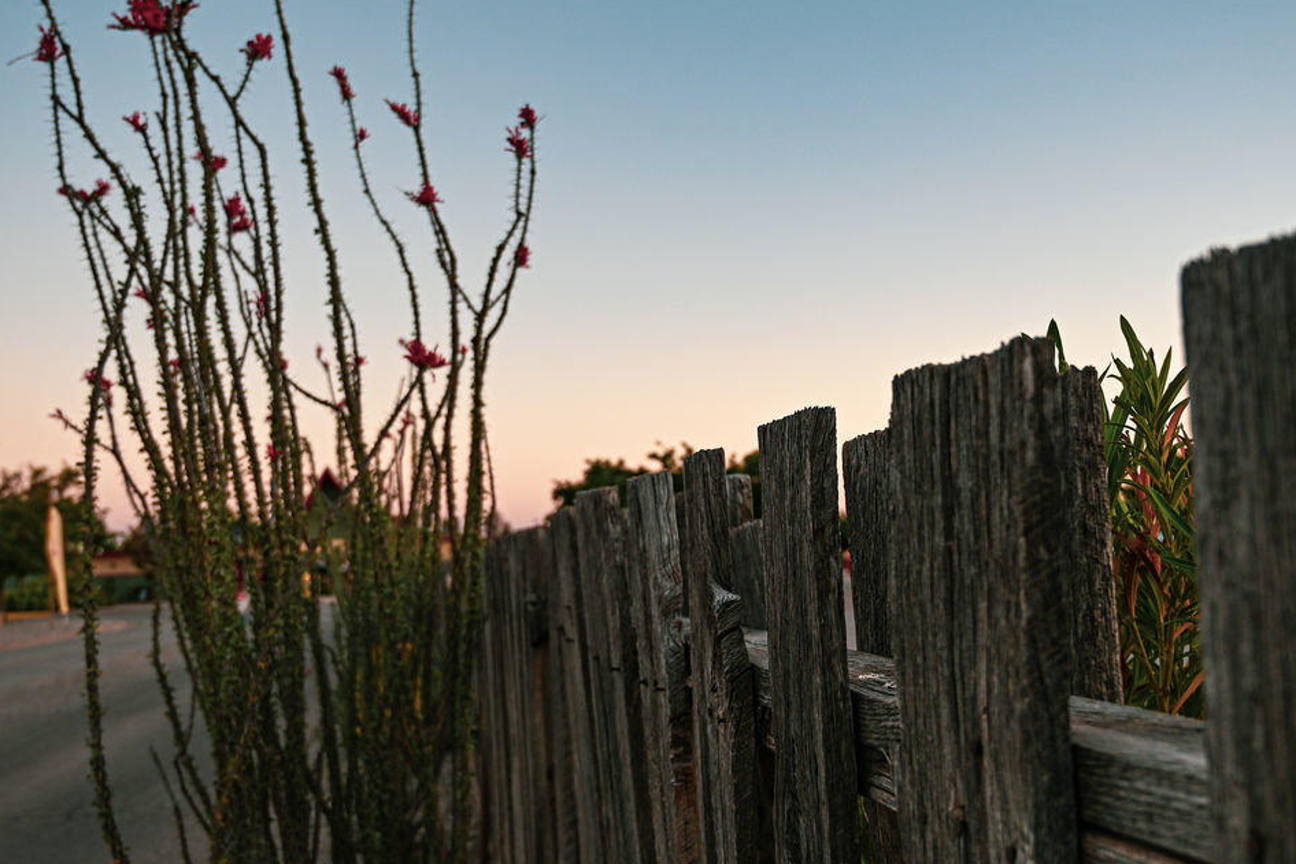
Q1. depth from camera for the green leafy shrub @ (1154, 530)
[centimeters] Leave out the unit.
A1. 108.2

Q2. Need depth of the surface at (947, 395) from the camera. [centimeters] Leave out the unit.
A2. 63.6

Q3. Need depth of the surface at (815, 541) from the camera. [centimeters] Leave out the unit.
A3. 80.1

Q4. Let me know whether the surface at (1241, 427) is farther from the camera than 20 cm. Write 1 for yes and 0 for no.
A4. 1

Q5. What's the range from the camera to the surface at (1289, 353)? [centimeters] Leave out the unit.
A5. 48.0

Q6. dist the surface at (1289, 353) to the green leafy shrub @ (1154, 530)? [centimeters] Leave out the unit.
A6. 62.3

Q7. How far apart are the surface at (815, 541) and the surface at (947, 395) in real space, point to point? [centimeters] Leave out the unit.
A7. 19.8

